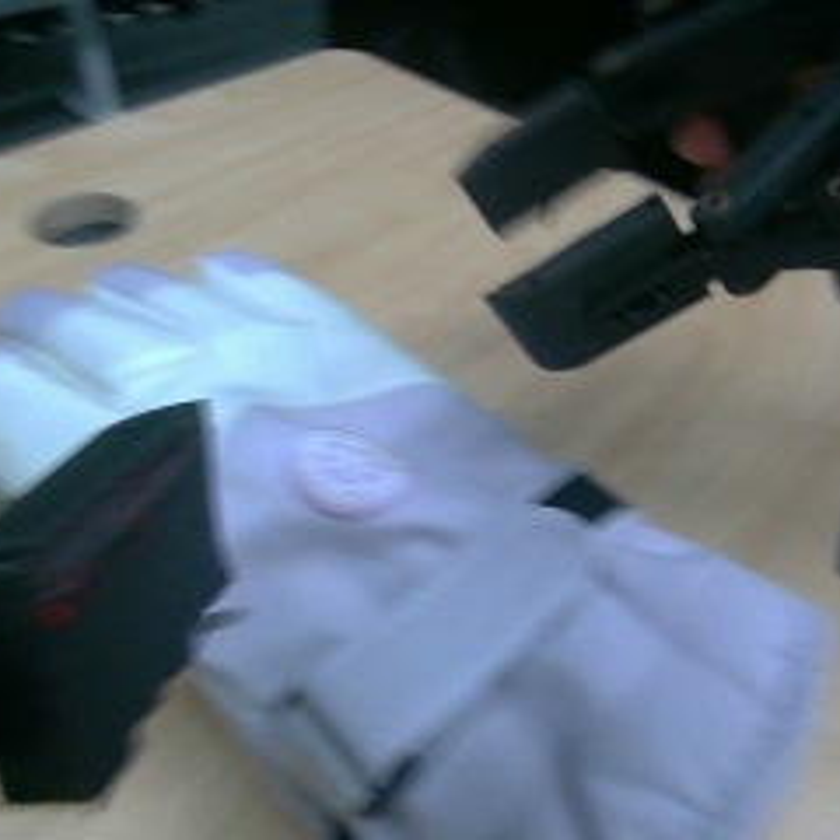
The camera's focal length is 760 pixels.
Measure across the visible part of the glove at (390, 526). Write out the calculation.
Actual span ~ 10.3 cm
Endpoints: (250, 745), (469, 403)
Span in the image = sqrt((469 - 250)**2 + (745 - 403)**2) = 406 px
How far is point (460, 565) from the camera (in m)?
0.17
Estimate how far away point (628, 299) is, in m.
0.15
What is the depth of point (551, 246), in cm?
39.1
